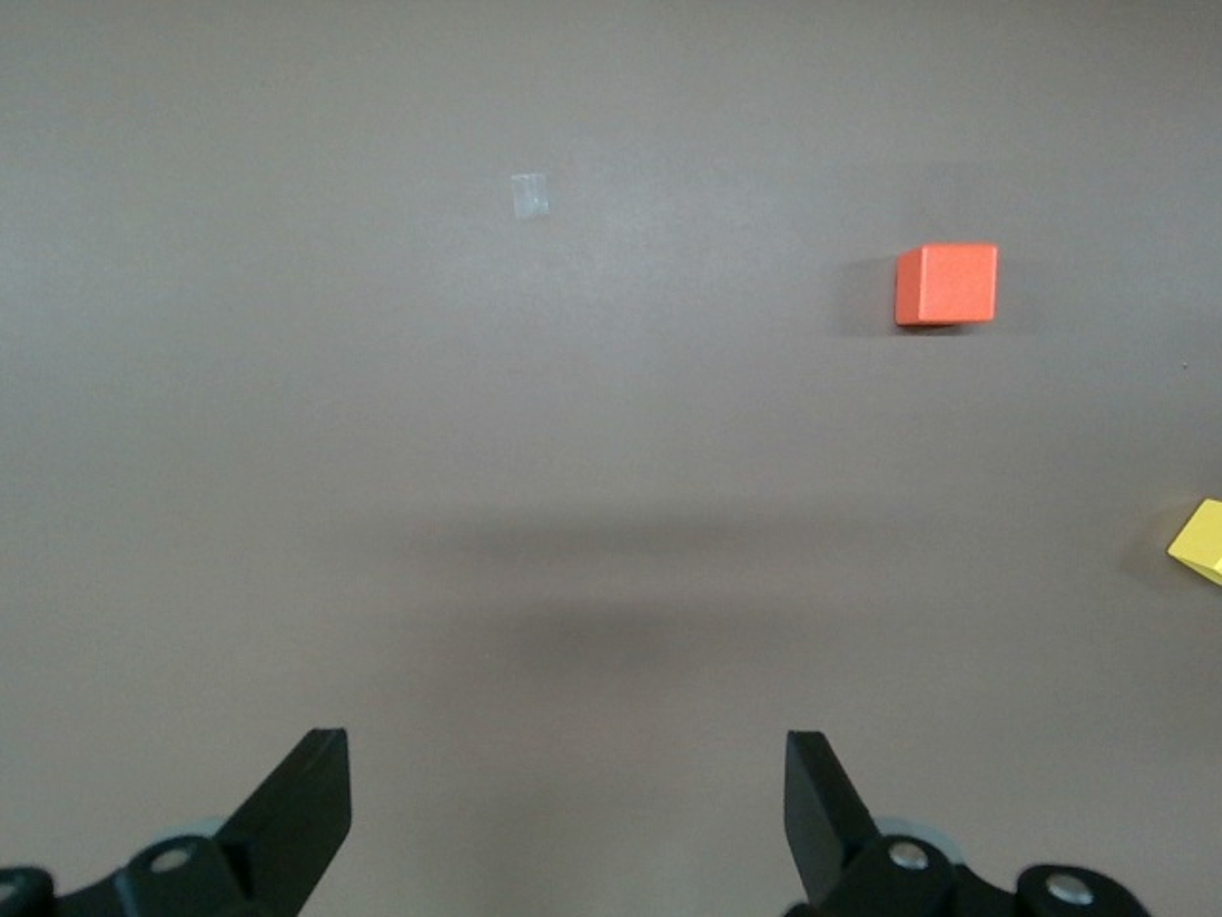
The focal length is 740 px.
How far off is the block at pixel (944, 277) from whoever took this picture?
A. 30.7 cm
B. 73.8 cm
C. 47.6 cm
C. 47.6 cm
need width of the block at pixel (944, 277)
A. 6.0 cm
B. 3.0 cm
A. 6.0 cm
